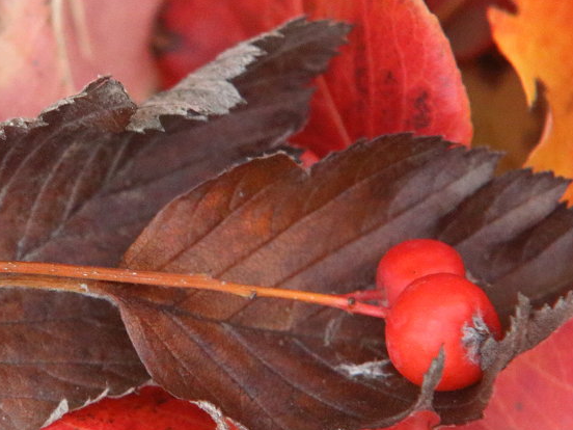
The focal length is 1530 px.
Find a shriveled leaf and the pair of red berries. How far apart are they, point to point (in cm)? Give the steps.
Shriveled leaf: pixel (339, 254), depth ~ 13.7 cm
Pair of red berries: pixel (434, 313), depth ~ 12.4 cm
Gap in the image plane ~ 0.7 cm
Depth gap = 13.7 - 12.4 = 1.3 cm
Straight-line distance = sqrt(gap in the image plane**2 + depth gap**2) = sqrt(0.7**2 + 1.3**2) = 1.5 cm
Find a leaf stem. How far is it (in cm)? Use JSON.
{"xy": [91, 275], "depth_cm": 13.0}
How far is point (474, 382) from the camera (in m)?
0.129
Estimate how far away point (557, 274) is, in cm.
13.7
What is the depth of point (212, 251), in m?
0.135
